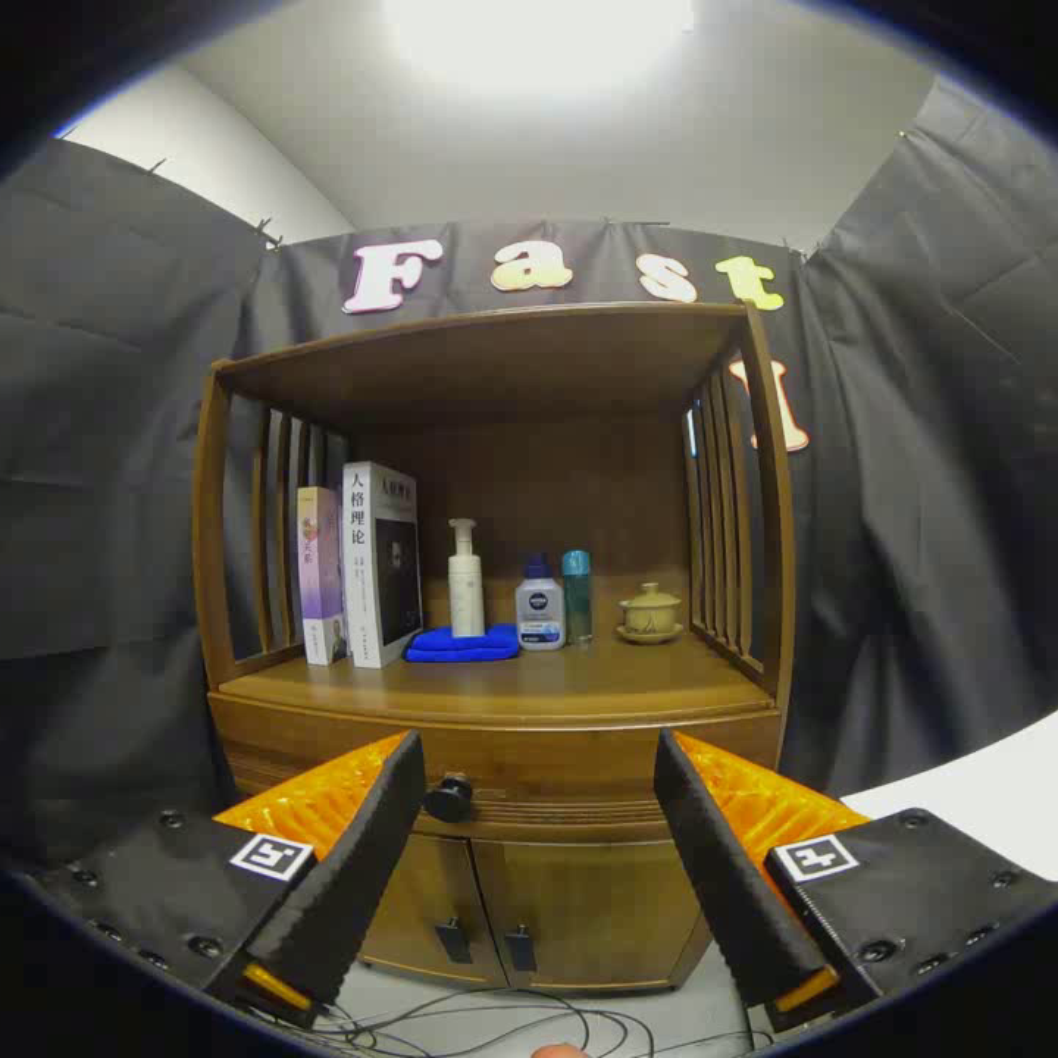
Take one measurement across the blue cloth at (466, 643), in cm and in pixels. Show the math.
Actual size ~ 13.2 cm
Opposite edges: (408, 646), (517, 641)
Size in pixels = sqrt((517 - 408)**2 + (646 - 641)**2) = 109 px
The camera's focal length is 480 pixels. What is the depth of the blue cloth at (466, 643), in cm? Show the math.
Distance from the camera = focal length * actual size / size in pixels = 480 * 13.2 / 109 = 58.1 cm
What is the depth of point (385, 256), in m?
1.145
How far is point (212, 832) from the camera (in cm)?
6.1
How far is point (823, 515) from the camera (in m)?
1.089
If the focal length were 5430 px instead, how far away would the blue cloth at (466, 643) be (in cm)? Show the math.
Distance from the camera = focal length * actual size / size in pixels = 5430 * 13.2 / 109 = 657.6 cm
